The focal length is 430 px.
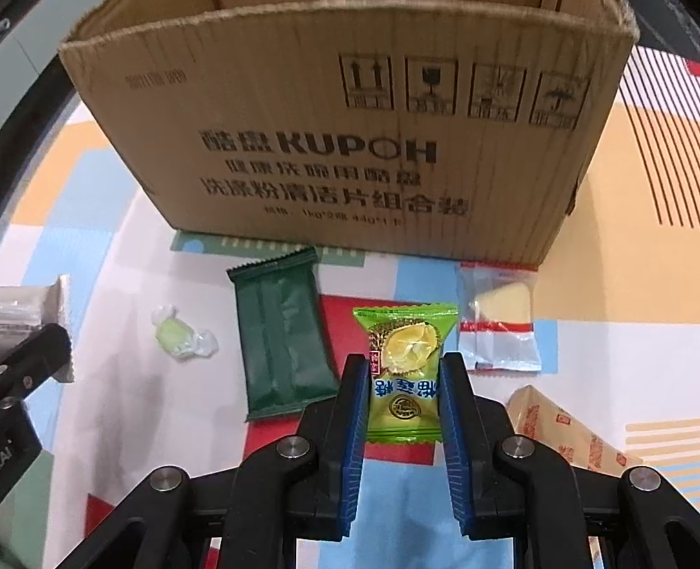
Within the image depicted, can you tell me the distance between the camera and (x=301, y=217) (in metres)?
0.224

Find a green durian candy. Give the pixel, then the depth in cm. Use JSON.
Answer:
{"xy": [404, 369], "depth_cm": 11.5}

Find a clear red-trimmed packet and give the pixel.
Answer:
(497, 328)

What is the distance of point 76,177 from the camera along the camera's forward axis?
33.1cm

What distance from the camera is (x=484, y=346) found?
0.209m

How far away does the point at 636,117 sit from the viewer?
0.874ft

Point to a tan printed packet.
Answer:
(562, 438)

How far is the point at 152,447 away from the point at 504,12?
26.6 centimetres

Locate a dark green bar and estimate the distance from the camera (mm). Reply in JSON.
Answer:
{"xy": [279, 335], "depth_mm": 227}

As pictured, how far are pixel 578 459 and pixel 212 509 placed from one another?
14.7cm

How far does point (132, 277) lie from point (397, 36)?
0.241 meters

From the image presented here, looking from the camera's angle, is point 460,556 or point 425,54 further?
point 460,556

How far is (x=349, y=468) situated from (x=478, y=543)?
147 millimetres

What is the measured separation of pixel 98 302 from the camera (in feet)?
0.879

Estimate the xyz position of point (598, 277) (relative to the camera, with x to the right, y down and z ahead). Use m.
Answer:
(0.145, -0.002, 0.220)

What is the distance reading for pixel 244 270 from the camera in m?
0.245

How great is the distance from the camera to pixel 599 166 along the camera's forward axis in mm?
251

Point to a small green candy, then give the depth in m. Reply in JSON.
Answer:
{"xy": [179, 335], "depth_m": 0.236}

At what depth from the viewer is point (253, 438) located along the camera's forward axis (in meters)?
0.214

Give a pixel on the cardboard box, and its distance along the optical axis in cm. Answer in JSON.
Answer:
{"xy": [355, 134], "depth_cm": 15.7}

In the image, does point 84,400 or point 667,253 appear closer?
point 667,253

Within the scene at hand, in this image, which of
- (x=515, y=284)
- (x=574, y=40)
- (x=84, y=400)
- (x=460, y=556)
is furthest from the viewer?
(x=84, y=400)

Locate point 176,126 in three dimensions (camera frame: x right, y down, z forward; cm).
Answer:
(-8.0, -6.9, 17.2)
